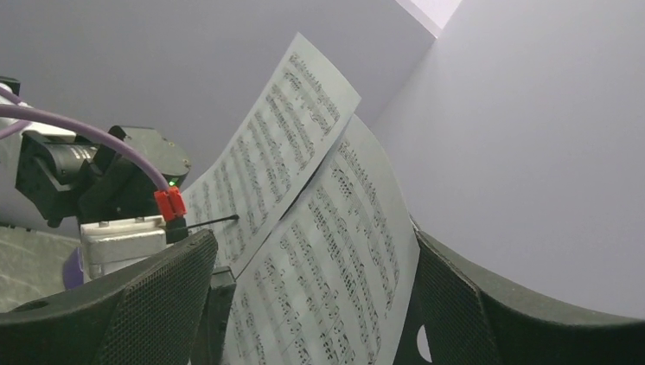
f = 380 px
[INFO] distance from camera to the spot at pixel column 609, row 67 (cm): 58.8
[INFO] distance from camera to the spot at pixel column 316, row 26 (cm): 85.6
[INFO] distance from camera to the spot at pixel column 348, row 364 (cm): 23.7
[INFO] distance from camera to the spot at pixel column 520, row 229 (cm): 61.2
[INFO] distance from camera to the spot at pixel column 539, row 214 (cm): 59.6
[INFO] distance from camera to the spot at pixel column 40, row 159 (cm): 33.0
